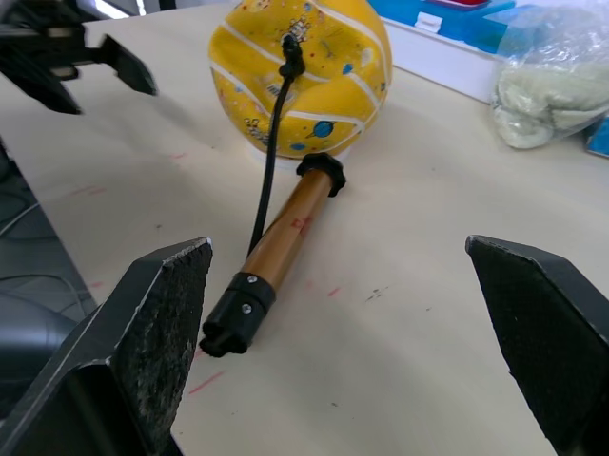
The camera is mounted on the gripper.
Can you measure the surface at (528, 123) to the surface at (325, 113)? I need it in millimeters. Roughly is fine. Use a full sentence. The segment joining the surface at (528, 123) and the surface at (325, 113) has a length of 278 millimetres.
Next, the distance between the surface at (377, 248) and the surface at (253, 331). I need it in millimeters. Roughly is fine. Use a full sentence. Between the surface at (377, 248) and the surface at (253, 331), the distance is 139 millimetres.
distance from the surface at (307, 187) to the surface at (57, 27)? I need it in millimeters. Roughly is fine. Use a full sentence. The actual distance between the surface at (307, 187) and the surface at (57, 27) is close to 239 millimetres.
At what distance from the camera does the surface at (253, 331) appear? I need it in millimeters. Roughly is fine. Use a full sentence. The z-distance from the camera to the surface at (253, 331) is 208 millimetres.
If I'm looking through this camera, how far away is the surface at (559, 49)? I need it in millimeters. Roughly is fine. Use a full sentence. The distance between the lens and the surface at (559, 49) is 409 millimetres.
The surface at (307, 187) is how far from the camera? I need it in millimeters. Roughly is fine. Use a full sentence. The range from the camera to the surface at (307, 187) is 304 millimetres.
